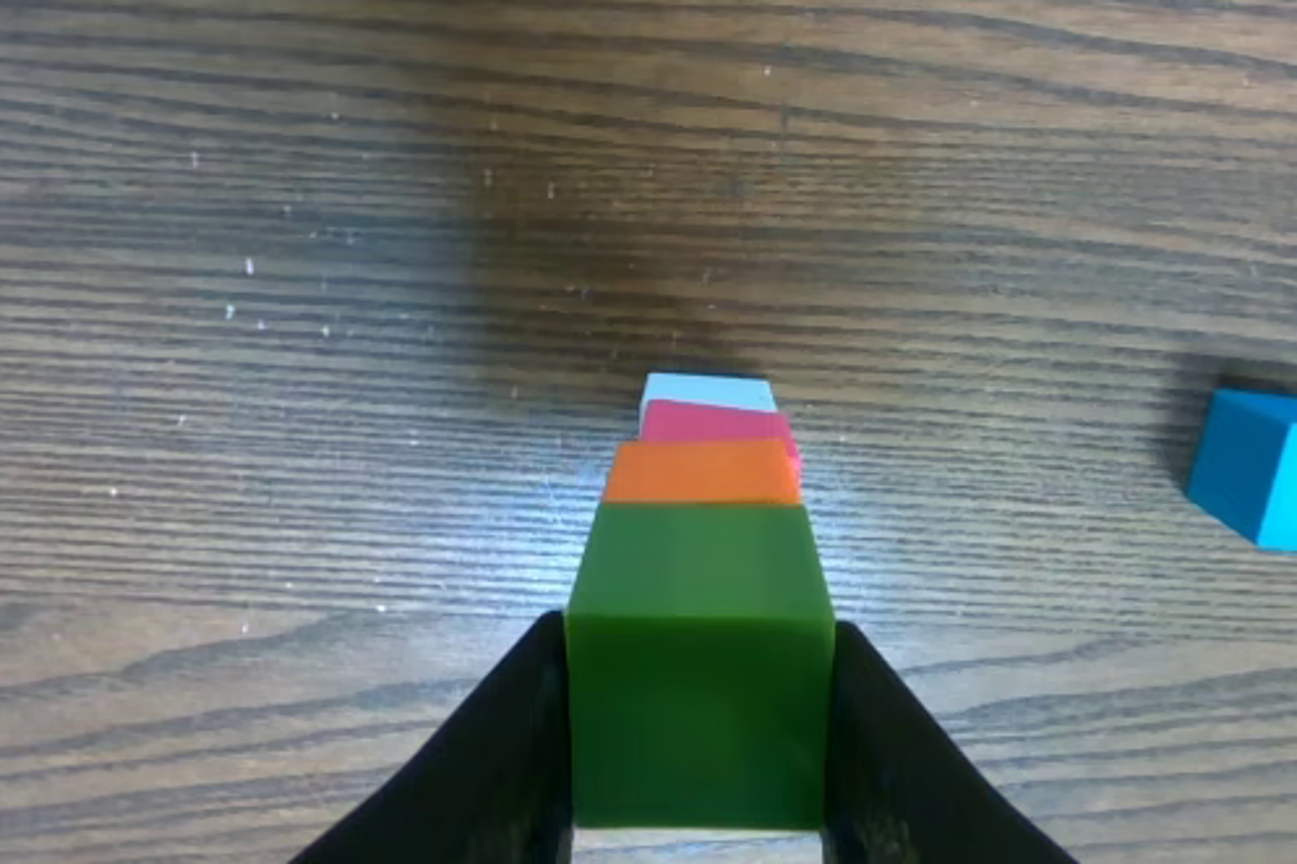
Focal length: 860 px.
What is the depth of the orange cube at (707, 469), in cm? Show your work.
True size: about 2.6 cm
Edges: (614, 469), (797, 469)
Size in the image = 797 - 614 = 183 px
Distance = focal length * true size / size in the image = 860 * 2.6 / 183 = 12.2 cm
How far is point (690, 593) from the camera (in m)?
0.09
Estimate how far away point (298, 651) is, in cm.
20.1
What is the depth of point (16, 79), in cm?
17.0
